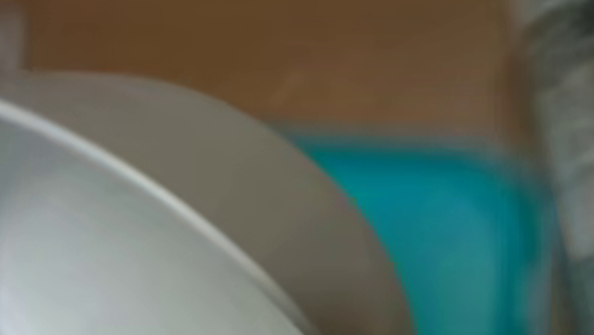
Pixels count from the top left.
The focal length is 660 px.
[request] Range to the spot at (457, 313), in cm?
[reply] Depth: 31.7 cm.
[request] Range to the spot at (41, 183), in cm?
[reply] Depth: 13.1 cm.
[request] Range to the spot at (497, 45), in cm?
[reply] Depth: 36.6 cm.
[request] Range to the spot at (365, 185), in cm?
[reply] Depth: 35.2 cm.
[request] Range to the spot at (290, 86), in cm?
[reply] Depth: 39.1 cm.
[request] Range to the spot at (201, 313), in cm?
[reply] Depth: 13.1 cm.
